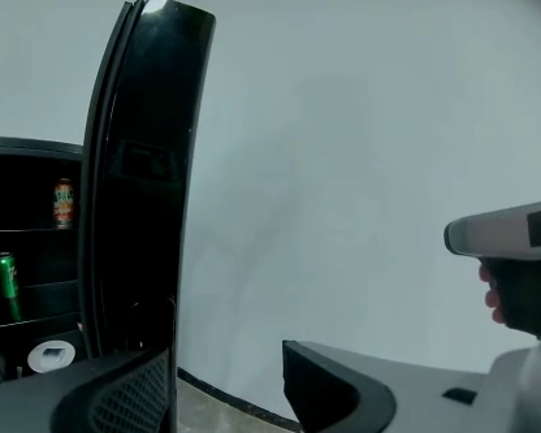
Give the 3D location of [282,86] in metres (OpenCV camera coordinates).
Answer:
(0.059, -0.457, 0.653)

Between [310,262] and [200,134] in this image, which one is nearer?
[310,262]

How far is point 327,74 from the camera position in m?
0.62

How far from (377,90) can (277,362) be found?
100.7cm

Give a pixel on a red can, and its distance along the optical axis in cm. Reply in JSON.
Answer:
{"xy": [65, 204], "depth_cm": 33.3}

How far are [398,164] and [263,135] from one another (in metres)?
0.43

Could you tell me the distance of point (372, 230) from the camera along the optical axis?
584mm

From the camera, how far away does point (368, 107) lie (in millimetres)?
590

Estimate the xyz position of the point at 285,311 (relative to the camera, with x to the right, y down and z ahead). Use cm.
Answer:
(6.2, 32.6, 64.0)

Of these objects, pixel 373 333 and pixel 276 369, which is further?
pixel 276 369

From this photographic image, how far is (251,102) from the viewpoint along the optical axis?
0.68 m

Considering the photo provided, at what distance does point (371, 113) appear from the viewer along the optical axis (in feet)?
1.93

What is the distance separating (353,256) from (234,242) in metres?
0.39

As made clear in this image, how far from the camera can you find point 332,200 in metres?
0.62

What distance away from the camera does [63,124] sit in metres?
0.44

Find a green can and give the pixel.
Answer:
[7,276]

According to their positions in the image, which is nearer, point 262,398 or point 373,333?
point 373,333

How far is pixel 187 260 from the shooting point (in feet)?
2.42

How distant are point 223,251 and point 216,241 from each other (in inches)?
1.85

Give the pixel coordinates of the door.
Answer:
(151, 168)
